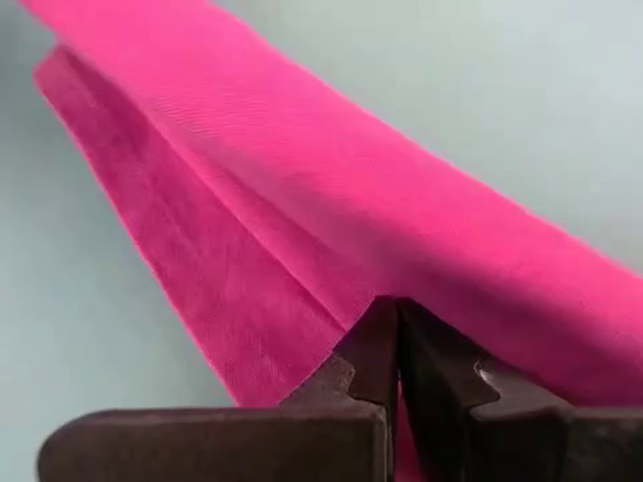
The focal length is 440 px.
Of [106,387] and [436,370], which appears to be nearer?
[436,370]

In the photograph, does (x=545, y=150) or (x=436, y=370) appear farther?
(x=545, y=150)

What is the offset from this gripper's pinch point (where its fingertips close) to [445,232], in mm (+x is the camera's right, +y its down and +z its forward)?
(13, -22, 2)

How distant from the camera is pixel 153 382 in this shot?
0.125 metres

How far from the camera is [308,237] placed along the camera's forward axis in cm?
12.8

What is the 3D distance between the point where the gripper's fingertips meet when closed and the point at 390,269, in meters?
0.015

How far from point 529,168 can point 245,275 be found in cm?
8.8

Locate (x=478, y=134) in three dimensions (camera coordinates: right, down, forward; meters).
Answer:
(0.046, -0.031, 0.123)

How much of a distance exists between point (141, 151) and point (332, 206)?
0.231ft

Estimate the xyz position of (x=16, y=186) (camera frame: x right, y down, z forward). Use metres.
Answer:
(-0.097, -0.017, 0.146)

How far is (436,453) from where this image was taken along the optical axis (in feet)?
0.240

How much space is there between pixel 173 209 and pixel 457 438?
11.0 centimetres

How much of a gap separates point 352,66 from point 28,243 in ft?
0.374

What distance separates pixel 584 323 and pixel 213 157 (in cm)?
11.2

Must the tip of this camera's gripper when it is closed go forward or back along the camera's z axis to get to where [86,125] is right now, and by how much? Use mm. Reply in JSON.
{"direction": "forward", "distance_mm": 43}

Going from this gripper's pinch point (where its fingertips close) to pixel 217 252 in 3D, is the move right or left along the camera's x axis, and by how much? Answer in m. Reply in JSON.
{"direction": "left", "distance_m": 0.051}

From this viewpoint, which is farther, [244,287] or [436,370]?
[244,287]

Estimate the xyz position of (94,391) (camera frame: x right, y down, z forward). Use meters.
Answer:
(-0.063, 0.042, 0.126)

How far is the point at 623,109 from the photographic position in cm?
11.8

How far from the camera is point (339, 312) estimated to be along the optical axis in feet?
0.394

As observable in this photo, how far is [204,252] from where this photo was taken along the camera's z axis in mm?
136

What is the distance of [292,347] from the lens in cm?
12.2

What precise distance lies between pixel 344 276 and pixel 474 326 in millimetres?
38

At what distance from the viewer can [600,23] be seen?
0.127 m

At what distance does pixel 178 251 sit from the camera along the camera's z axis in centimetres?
13.7
